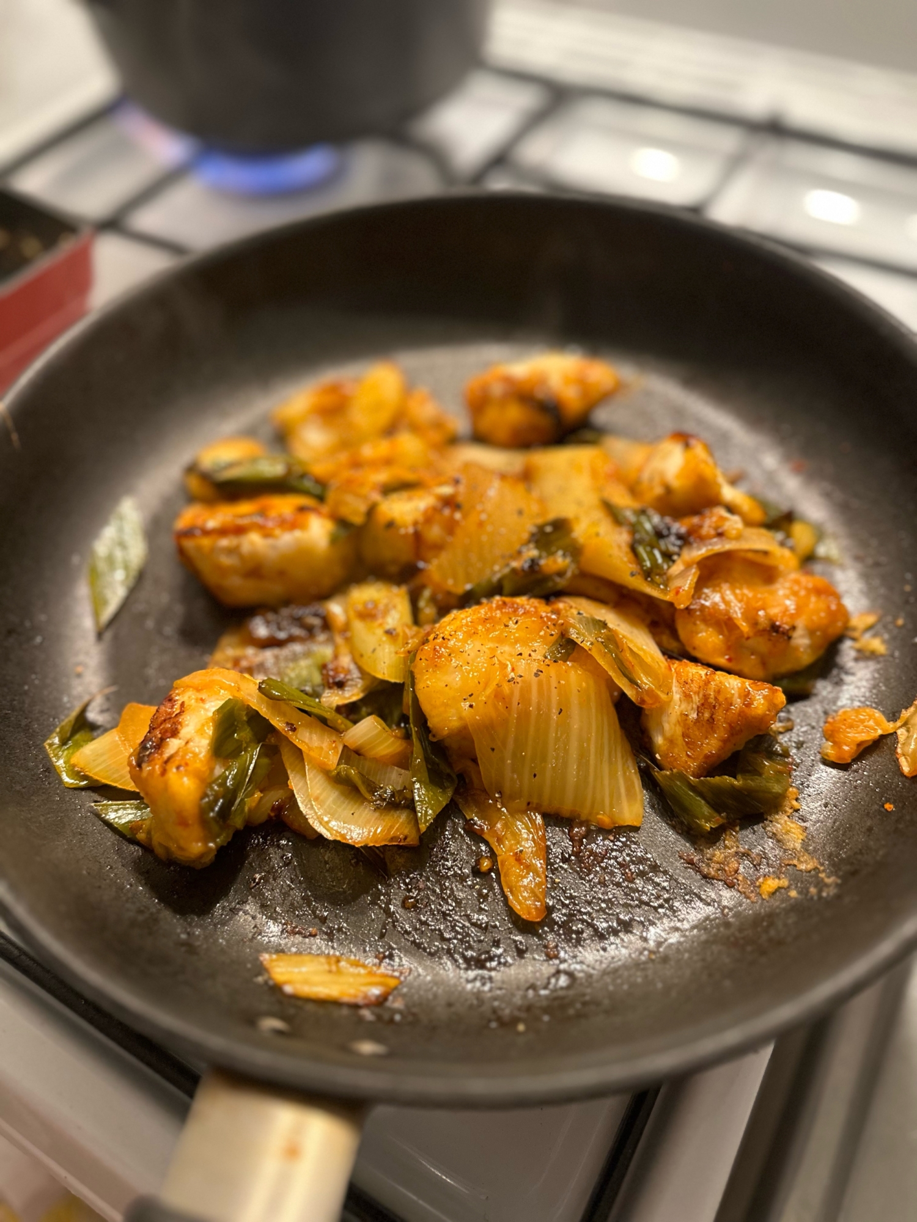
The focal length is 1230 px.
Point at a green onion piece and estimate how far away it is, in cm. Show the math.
Position in the image: (427, 762)
Edge pixels: (411, 655), (435, 816)
Size in the image = √((435 - 411)² + (816 - 655)²) = 163 px
True size ≈ 4.0 cm
Depth = focal length · true size / size in the image = 1230 · 4.0 / 163 = 30.2 cm
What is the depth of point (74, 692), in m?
0.331
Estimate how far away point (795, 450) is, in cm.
37.6
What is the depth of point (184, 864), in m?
0.297
